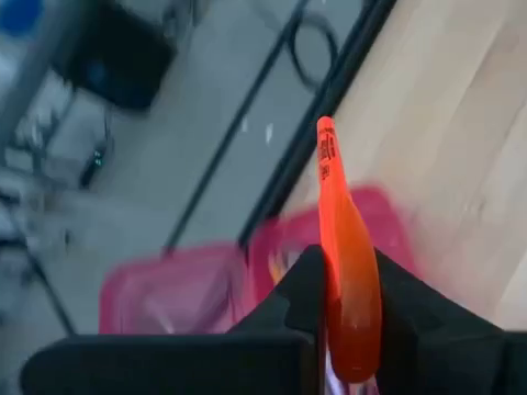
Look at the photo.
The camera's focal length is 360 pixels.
> Is 20 mm more than the distance from the fingertips to the orange marker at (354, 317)? Yes or no?
no
